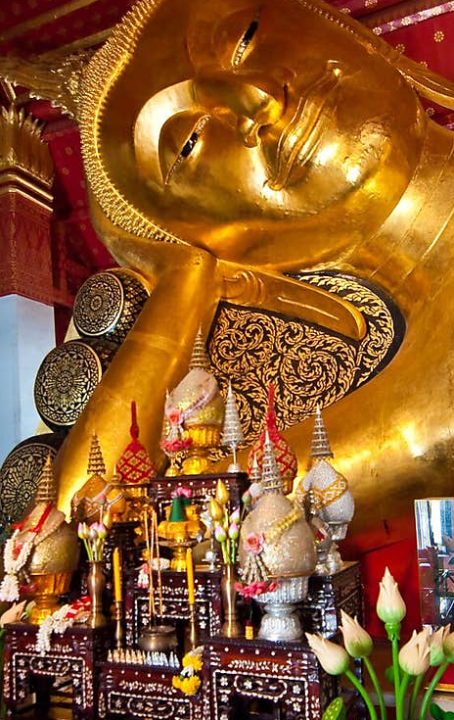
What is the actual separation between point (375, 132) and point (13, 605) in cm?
224

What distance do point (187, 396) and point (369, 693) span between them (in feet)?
3.11

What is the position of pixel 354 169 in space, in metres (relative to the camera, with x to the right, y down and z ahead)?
(0.52, -0.75, 2.80)

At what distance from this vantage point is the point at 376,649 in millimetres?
2058

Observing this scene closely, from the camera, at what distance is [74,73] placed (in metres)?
4.12

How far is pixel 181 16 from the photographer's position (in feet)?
10.0

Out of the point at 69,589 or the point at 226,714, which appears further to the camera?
the point at 69,589

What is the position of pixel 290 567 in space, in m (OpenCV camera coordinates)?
(0.13, 0.44, 1.32)

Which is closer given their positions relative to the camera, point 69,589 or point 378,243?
point 69,589

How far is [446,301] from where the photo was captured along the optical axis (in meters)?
2.59

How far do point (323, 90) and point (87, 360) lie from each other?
1631 millimetres

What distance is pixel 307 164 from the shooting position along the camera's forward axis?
2.85m

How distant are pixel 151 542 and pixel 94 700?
0.42m

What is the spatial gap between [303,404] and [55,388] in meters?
1.33

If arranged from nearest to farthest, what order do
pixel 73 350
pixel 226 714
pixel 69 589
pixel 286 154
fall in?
pixel 226 714 < pixel 69 589 < pixel 286 154 < pixel 73 350

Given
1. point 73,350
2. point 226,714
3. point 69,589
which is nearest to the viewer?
point 226,714

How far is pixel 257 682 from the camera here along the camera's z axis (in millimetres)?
1311

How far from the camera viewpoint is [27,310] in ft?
15.6

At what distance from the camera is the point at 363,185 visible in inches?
111

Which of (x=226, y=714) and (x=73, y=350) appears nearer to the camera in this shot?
(x=226, y=714)

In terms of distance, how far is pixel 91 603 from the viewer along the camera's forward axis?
161 cm

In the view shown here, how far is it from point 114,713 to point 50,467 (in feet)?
2.44

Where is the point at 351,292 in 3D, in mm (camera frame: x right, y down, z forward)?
(562, -288, 3023)
